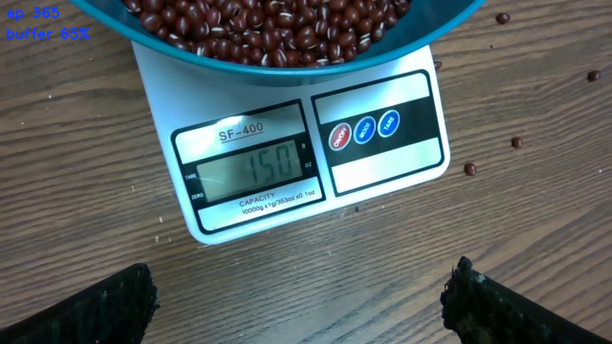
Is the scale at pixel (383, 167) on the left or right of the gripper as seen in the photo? right
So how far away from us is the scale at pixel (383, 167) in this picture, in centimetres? 17.3 cm
